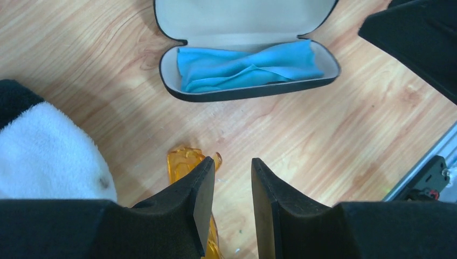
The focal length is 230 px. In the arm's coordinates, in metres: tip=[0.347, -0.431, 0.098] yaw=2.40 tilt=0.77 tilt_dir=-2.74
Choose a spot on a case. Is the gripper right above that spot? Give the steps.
Case: at (244, 25)
Spot straight below the gripper: (199, 135)
Offset right in the picture: about 0.039 m
Offset up in the picture: about 0.101 m
Picture right, in the arm's axes = (cos(yaw), sin(yaw)) = (cos(2.40), sin(2.40)) = (-0.737, 0.675)
Picture up, in the arm's axes = (-sin(yaw), cos(yaw)) = (-0.675, -0.737)
Move = offset right * picture right + offset up * picture up = 0.039 * (-0.737, 0.675) + 0.101 * (-0.675, -0.737) = (-0.097, -0.048) m
Goal = tip + move = (0.347, -0.431) + (-0.097, -0.048) = (0.250, -0.479) m
Distance to move = sqrt((-0.097)^2 + (-0.048)^2) = 0.108 m
Lined up (within 0.02 m)? 0.108 >= 0.02, so no
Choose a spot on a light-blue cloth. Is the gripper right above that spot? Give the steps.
Light-blue cloth: at (214, 69)
Spot straight below the gripper: (199, 135)
Offset right in the picture: about 0.004 m
Offset up in the picture: about 0.059 m
Picture right, in the arm's axes = (cos(yaw), sin(yaw)) = (cos(2.40), sin(2.40)) = (-0.737, 0.675)
Picture up, in the arm's axes = (-sin(yaw), cos(yaw)) = (-0.675, -0.737)
Move = offset right * picture right + offset up * picture up = 0.004 * (-0.737, 0.675) + 0.059 * (-0.675, -0.737) = (-0.043, -0.041) m
Goal = tip + move = (0.347, -0.431) + (-0.043, -0.041) = (0.304, -0.472) m
Distance to move = sqrt((-0.043)^2 + (-0.041)^2) = 0.059 m
Lined up (within 0.02 m)? 0.059 >= 0.02, so no
